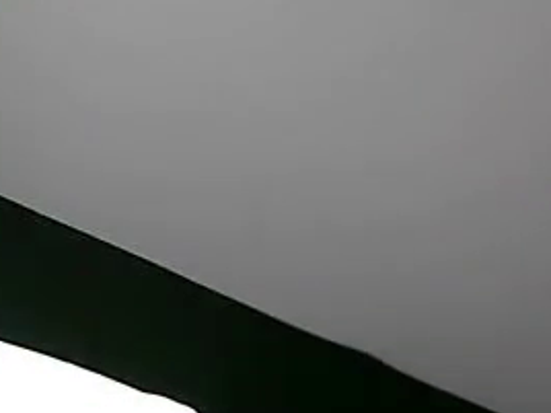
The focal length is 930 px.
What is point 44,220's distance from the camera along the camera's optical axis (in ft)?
1.421

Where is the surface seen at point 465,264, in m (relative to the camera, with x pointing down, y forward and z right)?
(0.025, 0.407, 0.082)

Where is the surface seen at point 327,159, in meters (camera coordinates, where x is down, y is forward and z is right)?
(-0.019, 0.385, 0.021)

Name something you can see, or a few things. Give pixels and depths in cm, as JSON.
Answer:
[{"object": "pale wall", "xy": [295, 85], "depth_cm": 36.6}]

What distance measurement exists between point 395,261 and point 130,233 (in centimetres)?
12.3

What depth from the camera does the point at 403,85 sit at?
1.167 ft

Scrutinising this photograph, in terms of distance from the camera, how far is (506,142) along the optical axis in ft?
1.190

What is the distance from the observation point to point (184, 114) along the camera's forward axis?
1.263 ft

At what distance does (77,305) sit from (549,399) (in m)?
0.230

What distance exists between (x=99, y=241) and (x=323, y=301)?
11.0cm

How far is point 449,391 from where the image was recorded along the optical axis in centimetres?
46.3

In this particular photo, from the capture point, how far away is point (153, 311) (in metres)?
0.425

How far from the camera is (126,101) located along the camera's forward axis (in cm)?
38.6

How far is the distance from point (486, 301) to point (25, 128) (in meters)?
0.216

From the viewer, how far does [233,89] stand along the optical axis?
37.3cm
